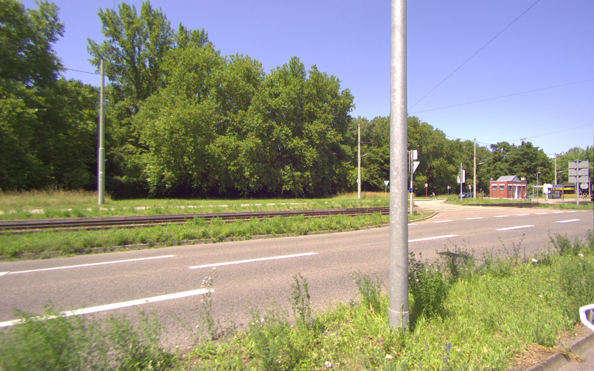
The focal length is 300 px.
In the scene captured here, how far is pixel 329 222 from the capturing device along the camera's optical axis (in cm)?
1256

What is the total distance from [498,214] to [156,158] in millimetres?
37380

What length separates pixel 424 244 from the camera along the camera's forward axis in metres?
8.54

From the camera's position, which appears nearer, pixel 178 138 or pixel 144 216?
pixel 144 216

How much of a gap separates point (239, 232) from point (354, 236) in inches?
153

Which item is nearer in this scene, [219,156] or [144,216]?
[144,216]

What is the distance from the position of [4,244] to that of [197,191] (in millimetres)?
41037

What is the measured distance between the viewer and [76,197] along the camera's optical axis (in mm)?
20522

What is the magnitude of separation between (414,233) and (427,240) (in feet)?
4.95

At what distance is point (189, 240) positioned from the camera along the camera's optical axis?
30.9 feet

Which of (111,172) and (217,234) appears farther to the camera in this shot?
(111,172)

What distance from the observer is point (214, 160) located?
131ft

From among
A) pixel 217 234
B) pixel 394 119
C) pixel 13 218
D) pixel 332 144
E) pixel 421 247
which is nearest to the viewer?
pixel 394 119

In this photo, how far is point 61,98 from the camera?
3058cm

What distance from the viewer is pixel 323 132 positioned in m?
49.1

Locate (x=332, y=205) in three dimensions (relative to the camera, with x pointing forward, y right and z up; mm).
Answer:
(23653, 2604, -1327)

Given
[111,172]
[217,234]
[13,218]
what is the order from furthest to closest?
[111,172]
[13,218]
[217,234]

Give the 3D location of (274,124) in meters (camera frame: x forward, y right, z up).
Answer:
(44.00, -3.63, 8.75)

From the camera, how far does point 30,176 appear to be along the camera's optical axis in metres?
28.1

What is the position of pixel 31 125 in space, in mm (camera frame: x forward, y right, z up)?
(26522, -23315, 5216)

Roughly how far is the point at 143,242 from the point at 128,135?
43.6m

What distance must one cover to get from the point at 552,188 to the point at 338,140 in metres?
50.5

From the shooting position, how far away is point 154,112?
42565mm
